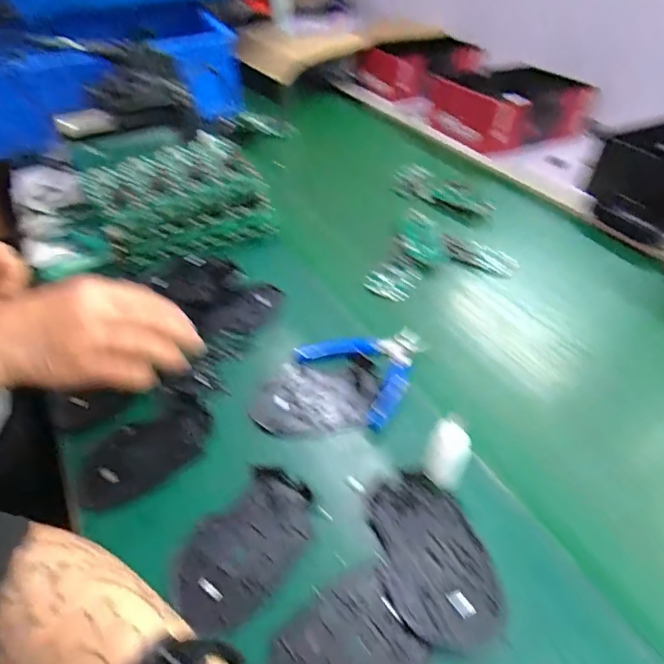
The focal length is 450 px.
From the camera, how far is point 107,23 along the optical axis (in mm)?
1036

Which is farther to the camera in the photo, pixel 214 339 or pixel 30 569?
pixel 214 339

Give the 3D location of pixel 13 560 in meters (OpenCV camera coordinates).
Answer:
(-0.179, 0.129, 0.255)

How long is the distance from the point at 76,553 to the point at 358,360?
0.265 m

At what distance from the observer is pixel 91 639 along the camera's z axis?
0.234 m

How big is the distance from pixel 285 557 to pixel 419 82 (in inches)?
41.49

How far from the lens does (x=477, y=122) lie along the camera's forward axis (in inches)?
32.36

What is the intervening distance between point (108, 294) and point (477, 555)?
324 mm

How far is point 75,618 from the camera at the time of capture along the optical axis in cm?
23.9

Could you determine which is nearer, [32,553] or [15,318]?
[32,553]

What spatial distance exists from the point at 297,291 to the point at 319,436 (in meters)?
0.301

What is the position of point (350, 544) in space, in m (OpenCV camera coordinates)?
(0.013, 0.152, 0.324)

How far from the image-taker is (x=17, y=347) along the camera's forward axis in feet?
1.038

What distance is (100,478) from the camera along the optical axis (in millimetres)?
369

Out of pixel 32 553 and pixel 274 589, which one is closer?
pixel 32 553

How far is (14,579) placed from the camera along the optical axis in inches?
9.78

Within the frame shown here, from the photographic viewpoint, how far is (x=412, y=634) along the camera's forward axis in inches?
11.13

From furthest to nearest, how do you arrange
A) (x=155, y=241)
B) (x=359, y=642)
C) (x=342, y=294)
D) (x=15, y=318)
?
(x=342, y=294)
(x=155, y=241)
(x=15, y=318)
(x=359, y=642)

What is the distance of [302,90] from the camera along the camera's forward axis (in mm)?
1026

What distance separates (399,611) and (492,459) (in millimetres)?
280

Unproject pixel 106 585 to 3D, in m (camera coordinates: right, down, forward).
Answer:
(-0.128, 0.143, 0.257)

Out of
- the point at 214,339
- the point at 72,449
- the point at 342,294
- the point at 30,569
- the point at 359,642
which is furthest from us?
the point at 342,294
